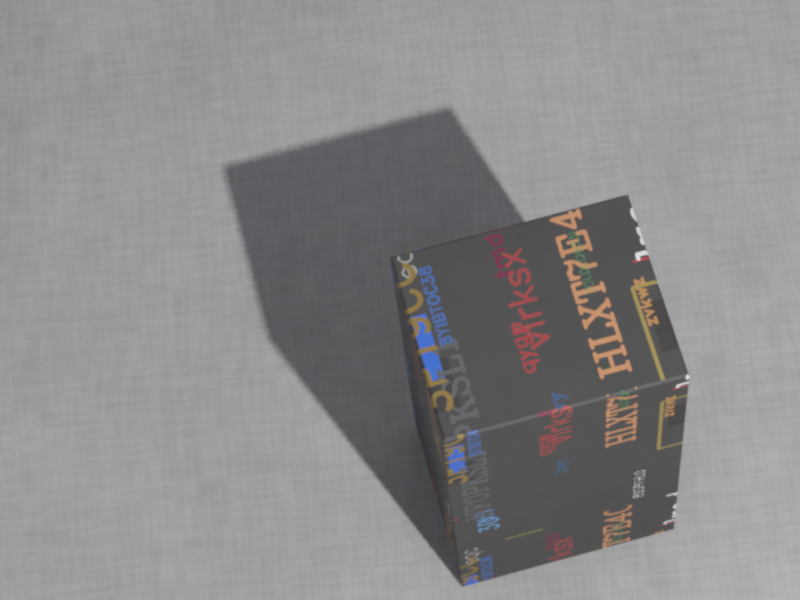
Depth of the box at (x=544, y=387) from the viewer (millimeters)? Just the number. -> 793
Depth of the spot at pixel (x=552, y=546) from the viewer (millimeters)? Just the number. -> 903
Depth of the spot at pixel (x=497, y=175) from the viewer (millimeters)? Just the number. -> 984
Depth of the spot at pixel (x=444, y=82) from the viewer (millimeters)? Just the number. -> 1002
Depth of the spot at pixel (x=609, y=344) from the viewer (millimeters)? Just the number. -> 798
